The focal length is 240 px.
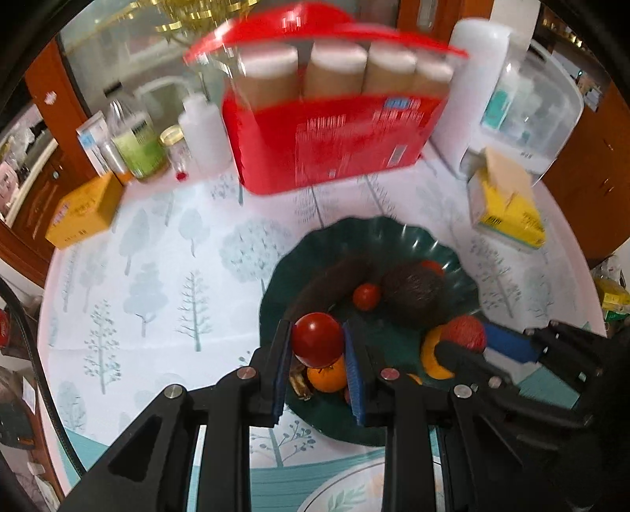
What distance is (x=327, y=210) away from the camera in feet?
1.00

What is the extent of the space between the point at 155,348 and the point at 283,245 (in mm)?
196

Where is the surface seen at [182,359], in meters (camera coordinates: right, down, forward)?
(-0.140, 0.099, 0.219)

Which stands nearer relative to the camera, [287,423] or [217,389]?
[217,389]

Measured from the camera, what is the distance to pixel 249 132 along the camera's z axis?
8.06 inches

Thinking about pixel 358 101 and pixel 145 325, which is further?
pixel 145 325

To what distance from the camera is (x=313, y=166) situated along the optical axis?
279mm

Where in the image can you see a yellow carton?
(83, 213)

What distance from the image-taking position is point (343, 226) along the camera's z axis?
0.26 meters

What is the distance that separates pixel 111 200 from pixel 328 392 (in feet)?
1.44

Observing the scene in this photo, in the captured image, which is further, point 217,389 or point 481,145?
point 481,145

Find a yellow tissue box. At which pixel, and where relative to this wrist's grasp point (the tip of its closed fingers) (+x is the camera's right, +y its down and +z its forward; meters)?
(508, 204), offset (0.271, -0.121, 0.118)

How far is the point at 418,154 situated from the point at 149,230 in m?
0.42

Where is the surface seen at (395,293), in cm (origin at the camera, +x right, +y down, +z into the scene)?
(7.3, 2.4, 20.6)

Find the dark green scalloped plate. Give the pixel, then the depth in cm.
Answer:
(417, 240), 26.3 cm

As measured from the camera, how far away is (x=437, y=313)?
196 mm

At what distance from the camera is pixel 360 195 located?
318mm

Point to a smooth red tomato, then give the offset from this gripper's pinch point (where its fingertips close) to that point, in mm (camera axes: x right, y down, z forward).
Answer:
[317, 339], offset (2, -3, -26)

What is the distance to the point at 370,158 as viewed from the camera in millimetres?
296

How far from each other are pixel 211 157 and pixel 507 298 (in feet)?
1.55

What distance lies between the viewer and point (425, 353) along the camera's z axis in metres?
0.20
